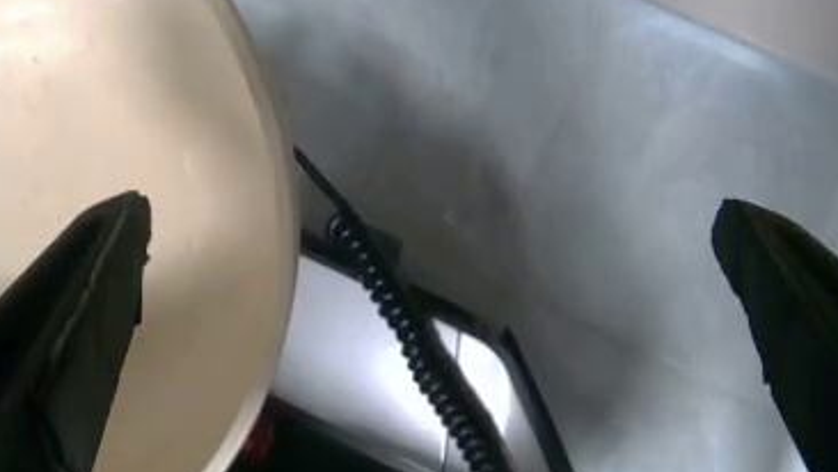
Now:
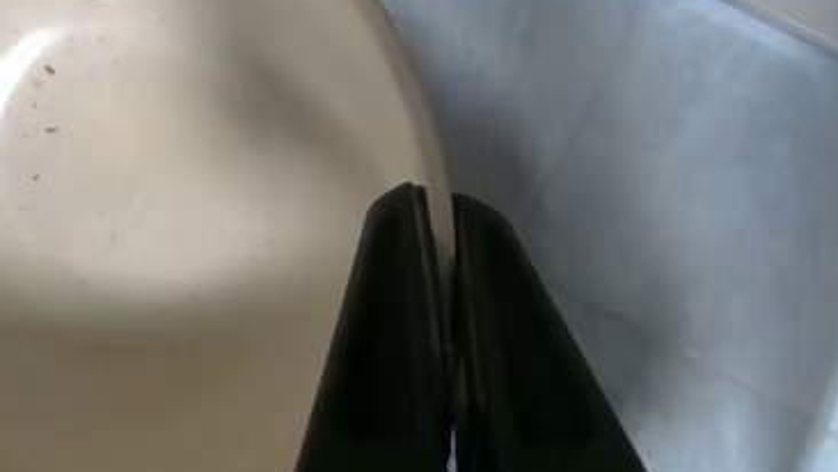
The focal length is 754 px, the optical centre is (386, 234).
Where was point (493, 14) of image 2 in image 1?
[463, 38]
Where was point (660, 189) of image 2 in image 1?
[632, 201]
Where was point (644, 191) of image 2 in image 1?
[617, 204]
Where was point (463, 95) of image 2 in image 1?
[437, 117]
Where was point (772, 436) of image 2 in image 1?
[754, 439]
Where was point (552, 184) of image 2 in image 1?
[528, 200]
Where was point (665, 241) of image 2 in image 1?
[640, 252]
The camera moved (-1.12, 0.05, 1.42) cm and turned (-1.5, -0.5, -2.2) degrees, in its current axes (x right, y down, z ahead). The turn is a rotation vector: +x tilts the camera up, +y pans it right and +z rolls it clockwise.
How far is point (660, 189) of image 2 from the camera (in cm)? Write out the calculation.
Same point in image 1: (632, 201)
Lens distortion: small
With the camera's turn undone = (632, 201) rotated by (1.5, 0.5, 2.2) degrees = (641, 191)
Disparity in x = 641 − 660 = -19 px
Pixels from centre = 641 − 386 = 255 px
Depth = (focal length × move right − pixels from centre × move ahead) ÷ disparity = (754 × (-1.12) − 255 × 1.42) ÷ (-19) = (-844.48 − 362.1) ÷ (-19) = -1206.58 ÷ (-19) = 63.5 cm
